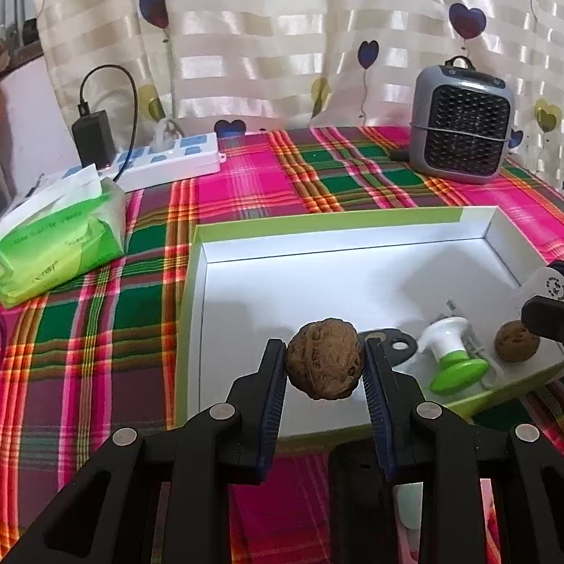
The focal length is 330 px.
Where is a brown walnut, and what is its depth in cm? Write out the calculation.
Position in the image: (324, 365)
Opposite edges: (284, 359), (364, 359)
Size in the image = 364 − 284 = 80 px
True size ≈ 2.7 cm
Distance from the camera = focal length × true size / size in the image = 330 × 2.7 / 80 = 11.1 cm
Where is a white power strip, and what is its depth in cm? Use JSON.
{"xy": [169, 159], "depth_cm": 32.4}
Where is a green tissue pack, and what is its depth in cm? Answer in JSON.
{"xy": [57, 239], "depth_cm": 20.1}
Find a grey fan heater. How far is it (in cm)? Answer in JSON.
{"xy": [462, 130], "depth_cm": 31.3}
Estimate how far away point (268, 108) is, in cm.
42.6
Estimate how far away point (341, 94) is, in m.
0.43
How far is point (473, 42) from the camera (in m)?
0.41
